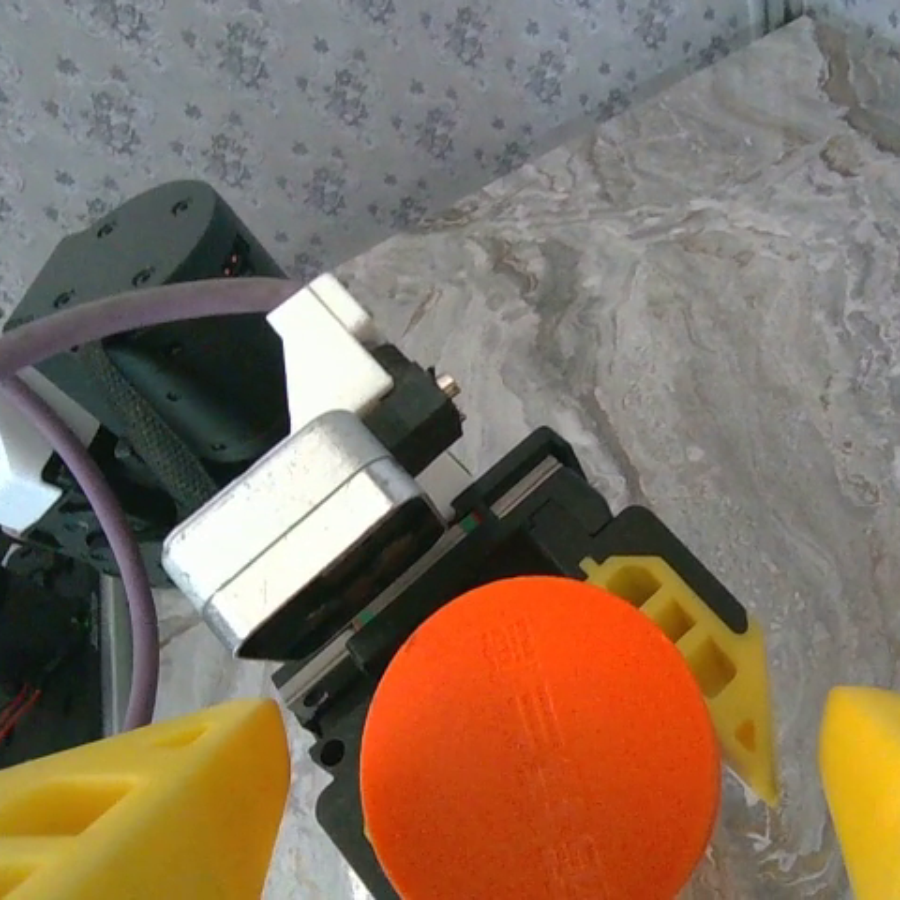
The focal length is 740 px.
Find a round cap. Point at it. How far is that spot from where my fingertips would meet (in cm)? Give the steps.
Where the fingertips would meet: pixel (552, 728), depth ~ 9.3 cm
Round cap: pixel (539, 760), depth ~ 9.4 cm
Ahead = object depth - fingertip depth = 9.4 - 9.3 = 0.1 cm
Right of the fingertips ~ -0.2 cm
Down from the fingertips ~ 0.5 cm
Straight-line distance = sqrt(ahead**2 + right**2 + down**2) = sqrt(0.1**2 + (-0.2)**2 + 0.5**2) = 0.5 cm
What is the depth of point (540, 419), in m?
0.486
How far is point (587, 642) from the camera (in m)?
0.101
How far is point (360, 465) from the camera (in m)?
0.124
